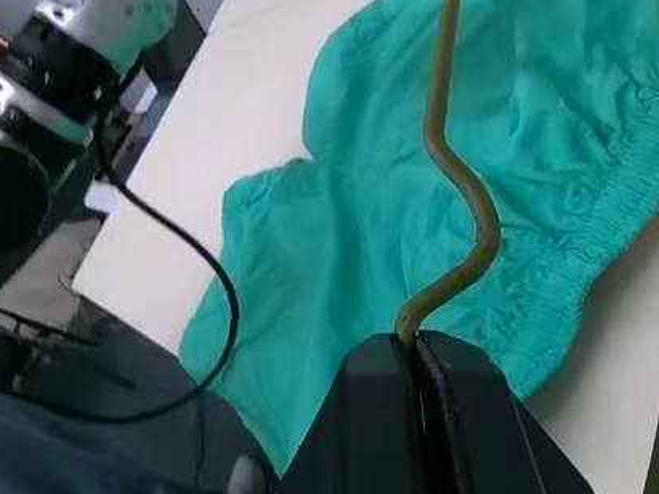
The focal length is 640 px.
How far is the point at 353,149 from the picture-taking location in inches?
17.52

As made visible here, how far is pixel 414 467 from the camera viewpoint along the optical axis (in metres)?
0.063

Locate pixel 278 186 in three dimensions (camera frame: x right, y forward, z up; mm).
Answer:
(-37, 473, 43)

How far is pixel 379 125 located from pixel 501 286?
0.679ft

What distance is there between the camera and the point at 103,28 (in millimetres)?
351

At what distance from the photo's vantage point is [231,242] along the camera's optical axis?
0.491 m

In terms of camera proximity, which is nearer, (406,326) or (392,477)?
(392,477)

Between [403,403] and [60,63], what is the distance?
335 millimetres

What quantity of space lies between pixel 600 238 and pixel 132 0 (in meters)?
0.269

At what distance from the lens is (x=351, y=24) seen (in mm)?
507

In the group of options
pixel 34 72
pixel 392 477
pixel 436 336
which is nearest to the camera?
pixel 392 477

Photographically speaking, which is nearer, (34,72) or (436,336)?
(436,336)

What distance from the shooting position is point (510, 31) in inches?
12.95

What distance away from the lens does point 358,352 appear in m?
0.085

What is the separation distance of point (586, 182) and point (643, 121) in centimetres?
3.3

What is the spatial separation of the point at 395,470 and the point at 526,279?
8.36 inches

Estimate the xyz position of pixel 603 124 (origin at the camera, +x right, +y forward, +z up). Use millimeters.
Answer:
(118, 275, 53)

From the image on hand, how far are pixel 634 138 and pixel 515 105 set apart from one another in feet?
0.192

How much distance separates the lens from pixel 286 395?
0.358 meters

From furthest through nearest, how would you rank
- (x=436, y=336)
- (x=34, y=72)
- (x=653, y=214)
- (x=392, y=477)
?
(x=34, y=72) → (x=653, y=214) → (x=436, y=336) → (x=392, y=477)

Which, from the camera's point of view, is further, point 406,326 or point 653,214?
point 653,214

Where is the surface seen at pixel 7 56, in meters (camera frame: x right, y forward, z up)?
(-0.172, 0.352, 0.102)

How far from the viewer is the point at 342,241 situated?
381 millimetres
